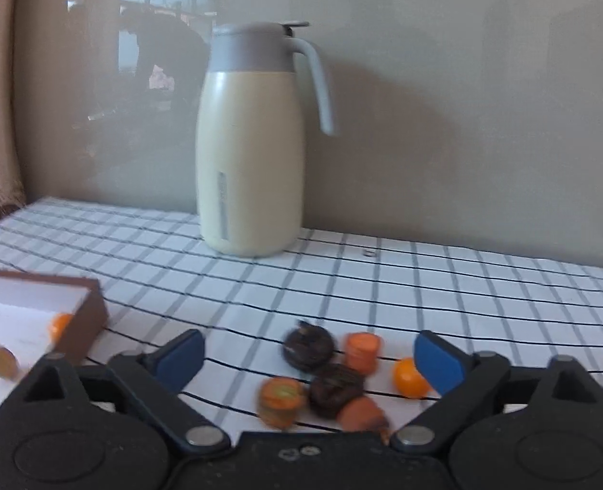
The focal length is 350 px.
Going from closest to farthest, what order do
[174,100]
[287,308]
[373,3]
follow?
[287,308]
[373,3]
[174,100]

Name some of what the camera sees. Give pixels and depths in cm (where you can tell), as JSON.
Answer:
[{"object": "small orange", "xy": [409, 377]}, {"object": "wall", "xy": [392, 131], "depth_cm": 45.7}]

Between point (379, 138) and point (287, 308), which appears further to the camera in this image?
point (379, 138)

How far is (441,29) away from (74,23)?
0.645m

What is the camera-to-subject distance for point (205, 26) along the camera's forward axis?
0.451 meters

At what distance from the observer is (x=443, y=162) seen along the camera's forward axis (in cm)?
45.5

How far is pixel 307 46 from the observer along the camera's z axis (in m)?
0.344

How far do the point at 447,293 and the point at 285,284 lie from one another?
0.182m

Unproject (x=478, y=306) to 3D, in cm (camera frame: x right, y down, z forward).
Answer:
(19.3, 6.7, 35.3)

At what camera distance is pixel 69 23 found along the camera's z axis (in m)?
0.488

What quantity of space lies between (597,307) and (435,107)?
0.344 m

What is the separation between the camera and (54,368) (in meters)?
0.072

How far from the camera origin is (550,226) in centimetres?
44.4

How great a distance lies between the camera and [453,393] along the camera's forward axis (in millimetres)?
69

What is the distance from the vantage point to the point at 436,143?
1.467 ft

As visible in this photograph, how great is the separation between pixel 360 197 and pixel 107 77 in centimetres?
48.8

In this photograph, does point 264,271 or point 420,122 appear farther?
point 420,122

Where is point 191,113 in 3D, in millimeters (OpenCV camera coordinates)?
(-171, -204, 513)
